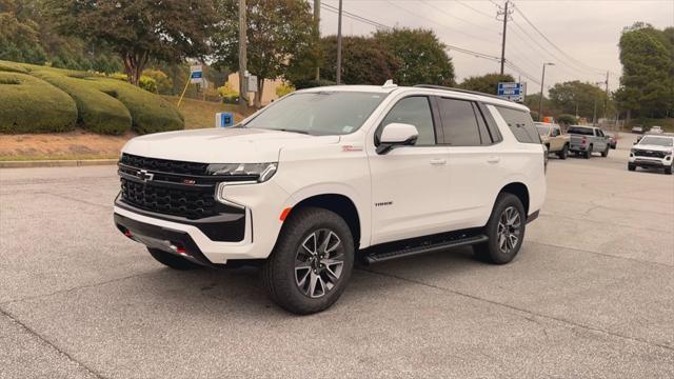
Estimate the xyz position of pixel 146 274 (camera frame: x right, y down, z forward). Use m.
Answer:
(-1.83, 0.81, 5.49)

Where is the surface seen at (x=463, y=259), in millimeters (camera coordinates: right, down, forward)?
(1505, 830, 6781)

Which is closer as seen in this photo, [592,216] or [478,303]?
[478,303]

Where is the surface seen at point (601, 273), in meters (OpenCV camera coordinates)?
(2.96, 0.94, 6.39)

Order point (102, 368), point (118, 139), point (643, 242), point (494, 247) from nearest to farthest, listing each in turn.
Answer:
point (102, 368) < point (494, 247) < point (643, 242) < point (118, 139)

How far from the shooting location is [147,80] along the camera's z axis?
3600 centimetres

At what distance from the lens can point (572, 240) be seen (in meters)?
8.26

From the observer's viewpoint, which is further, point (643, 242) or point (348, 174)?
point (643, 242)

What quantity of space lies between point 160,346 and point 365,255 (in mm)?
1943

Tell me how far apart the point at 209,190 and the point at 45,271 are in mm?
2458

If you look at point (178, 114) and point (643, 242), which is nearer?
point (643, 242)

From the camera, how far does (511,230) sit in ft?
21.7

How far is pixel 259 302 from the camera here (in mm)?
4801

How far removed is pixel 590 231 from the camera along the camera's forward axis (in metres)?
9.09

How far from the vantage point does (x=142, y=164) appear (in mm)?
4449

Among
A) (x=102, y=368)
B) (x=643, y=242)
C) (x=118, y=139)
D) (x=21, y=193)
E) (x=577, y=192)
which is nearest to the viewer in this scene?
(x=102, y=368)

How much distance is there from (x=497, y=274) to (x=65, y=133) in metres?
16.5

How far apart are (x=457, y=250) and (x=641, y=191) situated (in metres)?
11.6

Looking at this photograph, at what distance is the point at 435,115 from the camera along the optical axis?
5684 millimetres

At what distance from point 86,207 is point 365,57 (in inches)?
1694

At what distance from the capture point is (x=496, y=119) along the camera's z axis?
6496 mm

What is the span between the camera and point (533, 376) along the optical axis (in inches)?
143

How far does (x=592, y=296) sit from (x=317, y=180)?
118 inches
